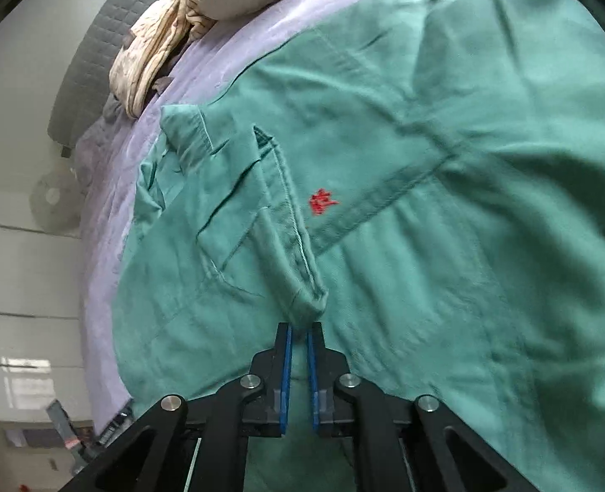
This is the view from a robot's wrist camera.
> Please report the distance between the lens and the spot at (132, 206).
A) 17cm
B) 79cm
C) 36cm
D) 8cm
C) 36cm
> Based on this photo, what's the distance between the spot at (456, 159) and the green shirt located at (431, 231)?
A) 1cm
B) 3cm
B) 3cm
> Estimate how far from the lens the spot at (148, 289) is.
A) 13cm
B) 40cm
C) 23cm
C) 23cm
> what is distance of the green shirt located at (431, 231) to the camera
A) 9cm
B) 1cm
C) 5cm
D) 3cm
A) 9cm
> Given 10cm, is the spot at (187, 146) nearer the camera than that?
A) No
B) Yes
A) No
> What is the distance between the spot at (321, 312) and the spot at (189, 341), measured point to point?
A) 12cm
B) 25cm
A) 12cm
